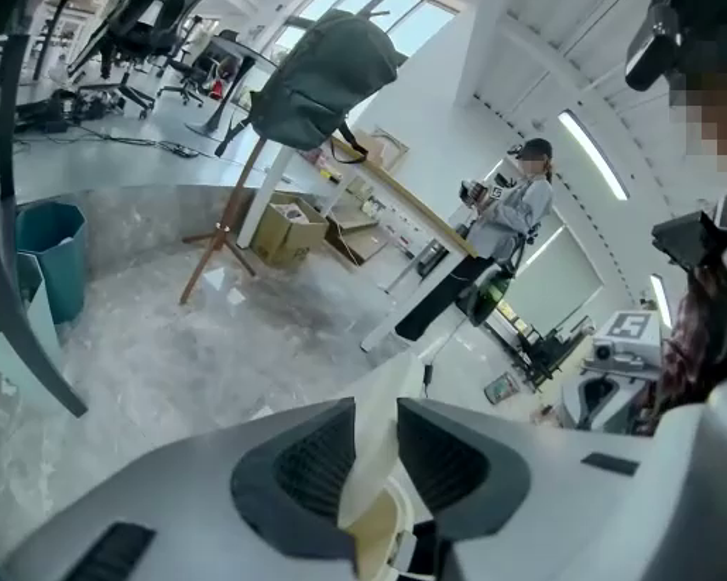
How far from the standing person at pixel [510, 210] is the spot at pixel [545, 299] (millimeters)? I get 3713 millimeters.
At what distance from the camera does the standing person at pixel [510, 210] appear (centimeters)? About 95.2 centimeters.
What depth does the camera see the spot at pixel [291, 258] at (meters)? Roughly 1.357 meters.
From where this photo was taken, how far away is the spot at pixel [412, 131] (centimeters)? Close to 303.1 centimeters.
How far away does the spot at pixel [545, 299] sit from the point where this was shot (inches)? I'd say 132.1 inches.
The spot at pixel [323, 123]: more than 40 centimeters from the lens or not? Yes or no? yes
